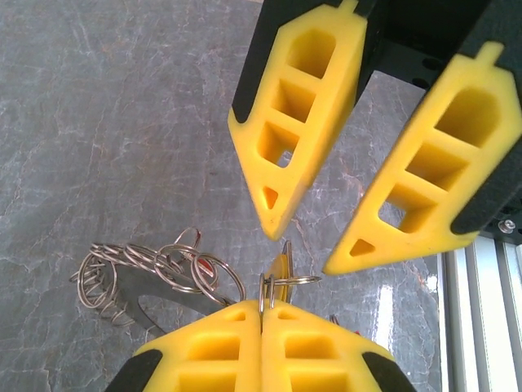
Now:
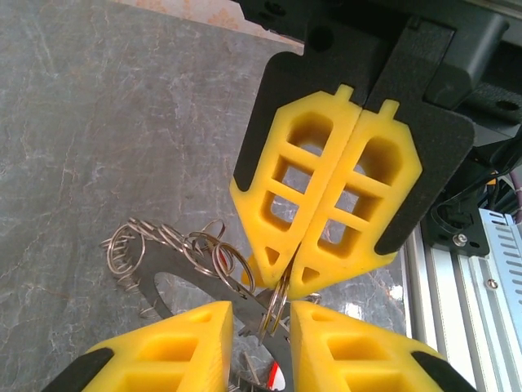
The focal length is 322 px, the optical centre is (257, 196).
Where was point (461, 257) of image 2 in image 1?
[507, 245]
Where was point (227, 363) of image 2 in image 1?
moved
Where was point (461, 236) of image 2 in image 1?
[508, 222]
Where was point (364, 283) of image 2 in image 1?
[395, 268]
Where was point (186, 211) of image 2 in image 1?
[210, 188]
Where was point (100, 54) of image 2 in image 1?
[131, 31]
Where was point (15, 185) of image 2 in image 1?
[48, 159]
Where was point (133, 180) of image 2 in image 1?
[159, 156]
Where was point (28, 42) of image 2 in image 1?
[64, 22]
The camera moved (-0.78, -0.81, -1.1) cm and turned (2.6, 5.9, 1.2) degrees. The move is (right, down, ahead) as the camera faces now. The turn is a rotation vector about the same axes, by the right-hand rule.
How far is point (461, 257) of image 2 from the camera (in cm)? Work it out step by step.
Match in image 1: (507, 245)
Lens distortion: small
Corrected for the turn = (507, 245) rotated by (-2.6, -5.9, -1.2) degrees = (460, 252)
Shift in y = 252 − 257 = -5 px, too small to triangulate
Depth by eye ≈ 34.0 cm
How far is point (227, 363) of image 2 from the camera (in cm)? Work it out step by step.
Match in image 1: it moved, so can't triangulate
Depth by eye ≈ 8.4 cm
